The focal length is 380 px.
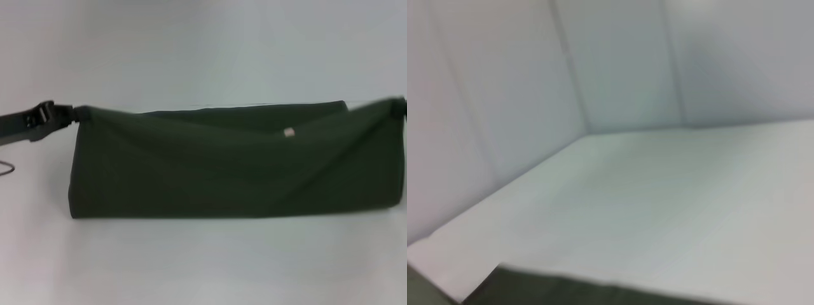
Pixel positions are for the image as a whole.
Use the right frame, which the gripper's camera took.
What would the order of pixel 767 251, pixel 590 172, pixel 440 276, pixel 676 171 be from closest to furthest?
pixel 767 251 < pixel 440 276 < pixel 676 171 < pixel 590 172

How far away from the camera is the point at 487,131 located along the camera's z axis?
1.04 meters

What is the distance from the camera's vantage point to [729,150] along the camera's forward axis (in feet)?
2.73

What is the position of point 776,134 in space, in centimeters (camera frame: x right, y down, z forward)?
(34.8, -4.0, 83.3)

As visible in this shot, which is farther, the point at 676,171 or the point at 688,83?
the point at 688,83

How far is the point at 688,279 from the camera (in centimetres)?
48.6

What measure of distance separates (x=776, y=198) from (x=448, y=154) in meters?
0.76

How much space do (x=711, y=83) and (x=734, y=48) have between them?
0.349 ft

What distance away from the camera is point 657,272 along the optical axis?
1.700 feet

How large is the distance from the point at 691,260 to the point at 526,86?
30.77 inches

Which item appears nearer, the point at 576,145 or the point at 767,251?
the point at 767,251

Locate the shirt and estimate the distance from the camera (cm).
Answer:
(597, 289), 52.2 cm

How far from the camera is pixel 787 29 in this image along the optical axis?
2.730ft

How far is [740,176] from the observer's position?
0.70 meters

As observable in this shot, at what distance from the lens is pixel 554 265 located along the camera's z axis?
0.61 m

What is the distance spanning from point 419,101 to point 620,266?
2.109ft

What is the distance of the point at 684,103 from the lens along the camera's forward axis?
1058 millimetres

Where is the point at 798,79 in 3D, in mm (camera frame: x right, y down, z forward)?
(410, -165, 865)
